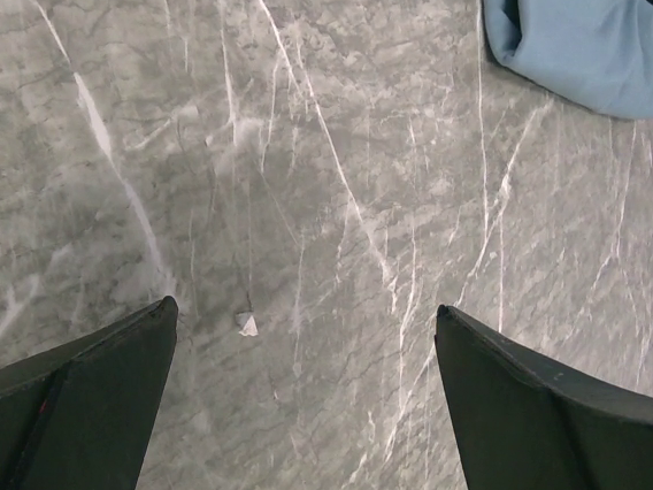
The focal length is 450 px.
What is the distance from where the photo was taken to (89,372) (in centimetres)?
9.4

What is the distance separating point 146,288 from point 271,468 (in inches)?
4.36

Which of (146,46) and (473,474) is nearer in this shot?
(473,474)

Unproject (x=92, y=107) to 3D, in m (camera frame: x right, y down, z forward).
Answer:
(-0.092, -0.054, 0.176)

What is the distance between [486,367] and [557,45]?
0.34 metres

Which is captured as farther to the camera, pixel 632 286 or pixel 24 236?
pixel 632 286

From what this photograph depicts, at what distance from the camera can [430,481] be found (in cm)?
29.2

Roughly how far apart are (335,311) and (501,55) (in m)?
0.23

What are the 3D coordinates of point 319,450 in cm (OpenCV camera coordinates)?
(-0.4, 11.1, 23.8)

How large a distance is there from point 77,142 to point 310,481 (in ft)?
0.65

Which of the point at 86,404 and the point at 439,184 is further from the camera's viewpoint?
the point at 439,184

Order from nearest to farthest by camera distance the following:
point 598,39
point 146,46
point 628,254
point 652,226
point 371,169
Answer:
point 146,46 → point 371,169 → point 598,39 → point 628,254 → point 652,226

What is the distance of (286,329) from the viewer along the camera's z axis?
0.745 feet

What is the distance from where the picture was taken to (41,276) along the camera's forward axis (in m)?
0.16

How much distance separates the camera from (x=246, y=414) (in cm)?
21.3

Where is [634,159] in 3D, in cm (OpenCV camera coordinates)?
(34.1, -9.5, 50.0)

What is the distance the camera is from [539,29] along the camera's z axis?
34.0 cm

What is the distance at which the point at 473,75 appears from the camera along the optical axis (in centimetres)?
32.3

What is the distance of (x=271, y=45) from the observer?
225 mm

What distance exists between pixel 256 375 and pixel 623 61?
42.0cm

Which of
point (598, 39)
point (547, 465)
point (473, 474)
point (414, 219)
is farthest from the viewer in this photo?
point (598, 39)

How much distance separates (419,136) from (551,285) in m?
0.20

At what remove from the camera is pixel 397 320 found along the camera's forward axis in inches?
10.78
